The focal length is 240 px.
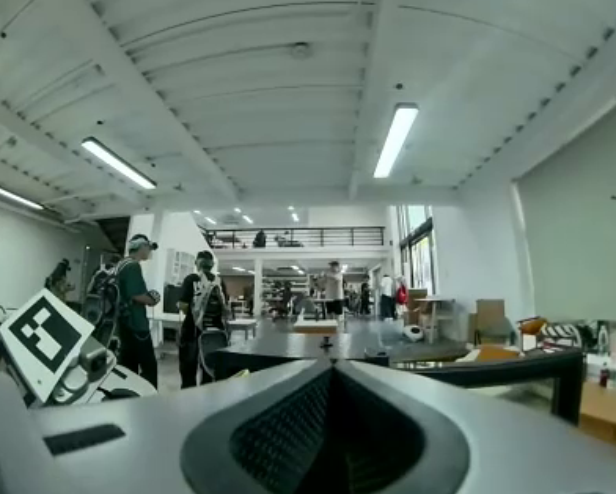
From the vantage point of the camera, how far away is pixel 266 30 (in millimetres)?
1247

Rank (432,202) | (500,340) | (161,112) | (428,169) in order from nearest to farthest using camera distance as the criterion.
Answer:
(161,112) → (500,340) → (428,169) → (432,202)

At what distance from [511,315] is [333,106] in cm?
312.0

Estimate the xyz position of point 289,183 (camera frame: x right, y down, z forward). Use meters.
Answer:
(-0.278, -0.952, 3.511)

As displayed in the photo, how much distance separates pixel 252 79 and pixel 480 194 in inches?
126.05

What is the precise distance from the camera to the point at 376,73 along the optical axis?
148.6cm

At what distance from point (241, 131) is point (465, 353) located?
12.209ft

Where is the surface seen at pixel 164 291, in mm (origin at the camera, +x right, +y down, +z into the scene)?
(-2417, 743, 3726)

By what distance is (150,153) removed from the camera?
2.600 m

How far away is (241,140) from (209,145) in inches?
15.52

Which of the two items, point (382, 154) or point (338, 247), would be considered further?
point (338, 247)

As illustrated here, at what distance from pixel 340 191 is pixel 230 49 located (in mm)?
2483

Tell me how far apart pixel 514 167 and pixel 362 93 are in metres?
2.066

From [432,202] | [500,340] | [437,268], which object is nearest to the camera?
[500,340]

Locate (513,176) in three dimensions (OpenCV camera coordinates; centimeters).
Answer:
(248.9, -87.0, 223.4)

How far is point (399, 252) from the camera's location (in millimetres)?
4496

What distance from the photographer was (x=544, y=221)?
188.2 centimetres

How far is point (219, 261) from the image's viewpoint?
465.5cm

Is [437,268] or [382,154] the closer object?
[382,154]

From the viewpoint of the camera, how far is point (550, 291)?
1.779 metres

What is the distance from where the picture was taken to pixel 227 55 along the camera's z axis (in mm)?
1436

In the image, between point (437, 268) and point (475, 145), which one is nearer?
point (475, 145)

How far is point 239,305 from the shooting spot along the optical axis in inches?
180.65
